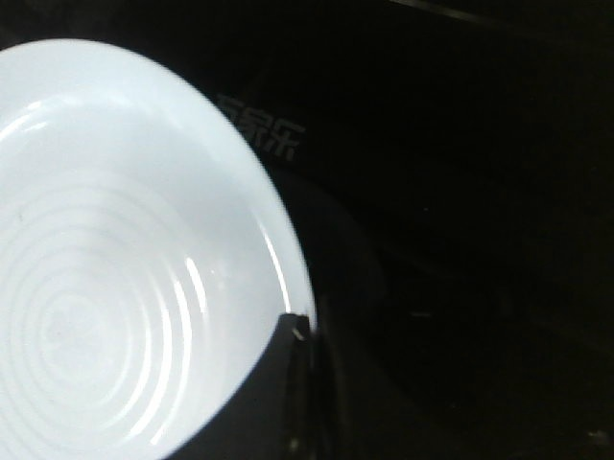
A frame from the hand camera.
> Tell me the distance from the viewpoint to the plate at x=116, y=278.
The camera is 0.136 m from the plate at x=116, y=278.
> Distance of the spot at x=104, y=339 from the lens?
Approximately 0.135 m.
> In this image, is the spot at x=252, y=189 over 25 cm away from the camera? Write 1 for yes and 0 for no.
0
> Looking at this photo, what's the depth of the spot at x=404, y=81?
Roughly 0.182 m from the viewpoint.
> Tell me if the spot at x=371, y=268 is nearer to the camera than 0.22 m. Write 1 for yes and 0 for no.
1
